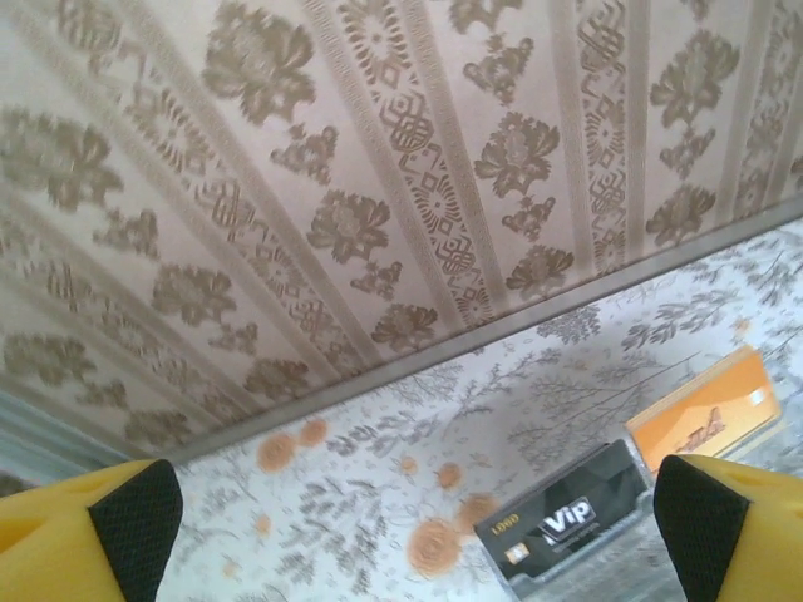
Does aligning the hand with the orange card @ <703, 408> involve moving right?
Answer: yes
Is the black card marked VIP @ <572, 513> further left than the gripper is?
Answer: no
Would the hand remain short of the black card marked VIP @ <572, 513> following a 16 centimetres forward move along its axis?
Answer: no
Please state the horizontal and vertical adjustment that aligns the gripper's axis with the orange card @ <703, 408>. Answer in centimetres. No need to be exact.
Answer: 16 to the right, 10 down
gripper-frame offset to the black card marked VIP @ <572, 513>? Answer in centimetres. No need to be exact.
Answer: 9 to the right, 15 down, 12 forward
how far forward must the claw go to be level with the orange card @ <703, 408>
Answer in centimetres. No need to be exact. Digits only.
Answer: 15
